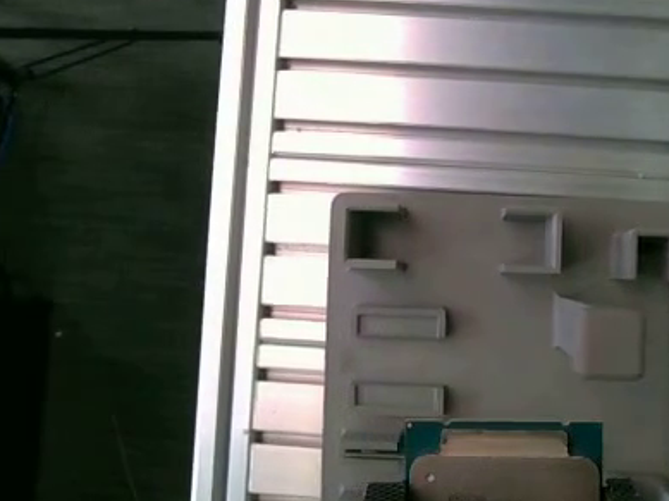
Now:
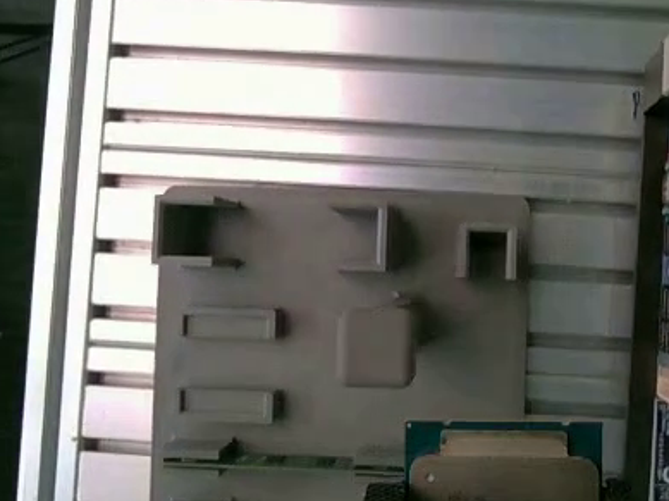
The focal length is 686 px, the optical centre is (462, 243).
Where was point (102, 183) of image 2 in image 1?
[270, 189]
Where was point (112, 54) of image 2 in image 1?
[278, 67]
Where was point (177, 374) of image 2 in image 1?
[347, 370]
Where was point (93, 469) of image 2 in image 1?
[264, 460]
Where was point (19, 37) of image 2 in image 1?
[84, 41]
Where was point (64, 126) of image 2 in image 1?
[235, 135]
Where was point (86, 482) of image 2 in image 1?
[257, 473]
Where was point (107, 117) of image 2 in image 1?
[274, 127]
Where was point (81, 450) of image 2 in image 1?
[252, 442]
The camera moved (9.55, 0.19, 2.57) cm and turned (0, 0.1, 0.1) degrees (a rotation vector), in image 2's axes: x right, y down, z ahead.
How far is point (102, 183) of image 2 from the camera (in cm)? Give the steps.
Match in image 1: (270, 189)
Lens distortion: small
With the camera's turn undone = (270, 189) rotated by (0, -0.1, -0.1) degrees = (269, 189)
Parallax in x = 269 − 102 = 167 px
Pixels from centre = 269 − 462 = -193 px
Depth = (focal length × move right − pixels from centre × move ahead) / parallax = (686 × 9.55 − (-193) × 2.57) / 167 = (6551.3 − (-496.01)) / 167 = 7047.31 / 167 = 42.2 cm
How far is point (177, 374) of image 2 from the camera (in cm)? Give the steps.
Match in image 1: (347, 370)
Lens distortion: small
With the camera's turn undone = (347, 370) rotated by (0, -0.1, -0.1) degrees = (346, 370)
Parallax in x = 346 − 177 = 169 px
Pixels from centre = 346 − 462 = -116 px
Depth = (focal length × move right − pixels from centre × move ahead) / parallax = (686 × 9.55 − (-116) × 2.57) / 169 = (6551.3 − (-298.12)) / 169 = 6849.42 / 169 = 40.5 cm
